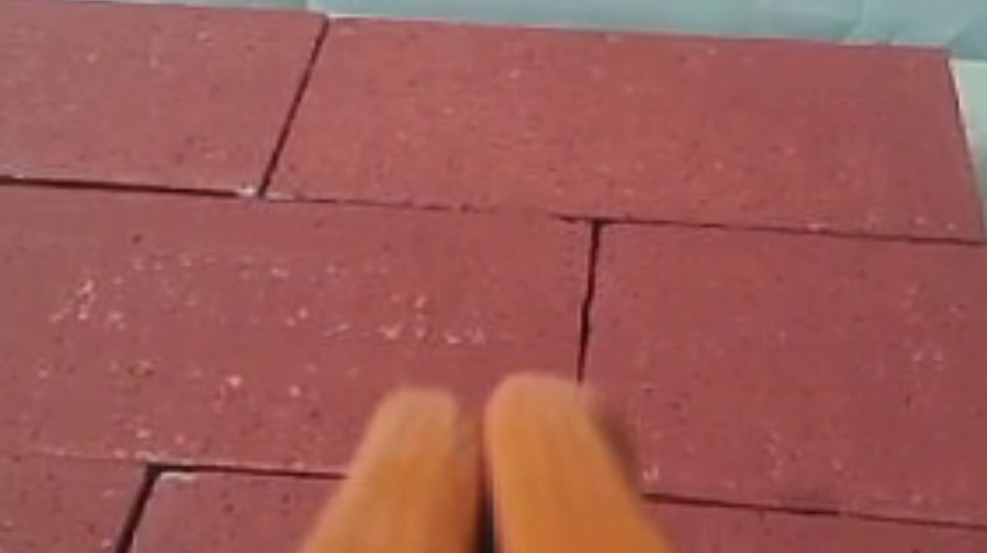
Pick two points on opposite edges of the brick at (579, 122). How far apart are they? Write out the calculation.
True size ~ 23.3 cm
Edges: (303, 106), (963, 145)
Apparent size = sqrt((963 - 303)**2 + (145 - 106)**2) = 661 px
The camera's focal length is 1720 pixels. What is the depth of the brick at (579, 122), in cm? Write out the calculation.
Distance from the camera = focal length * true size / apparent size = 1720 * 23.3 / 661 = 60.6 cm
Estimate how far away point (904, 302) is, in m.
0.530
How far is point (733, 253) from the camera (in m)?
0.550
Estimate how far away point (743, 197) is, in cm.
57.5
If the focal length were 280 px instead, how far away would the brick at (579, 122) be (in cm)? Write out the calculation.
Distance from the camera = focal length * true size / apparent size = 280 * 23.3 / 661 = 9.9 cm
